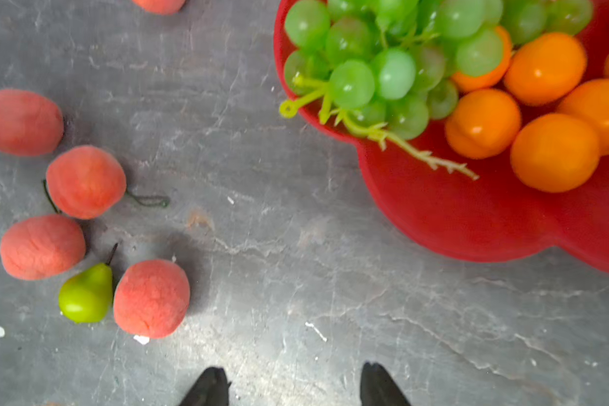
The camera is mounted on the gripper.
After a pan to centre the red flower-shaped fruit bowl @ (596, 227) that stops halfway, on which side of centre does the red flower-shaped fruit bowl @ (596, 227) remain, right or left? Right.
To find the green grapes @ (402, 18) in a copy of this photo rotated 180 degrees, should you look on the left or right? Left.
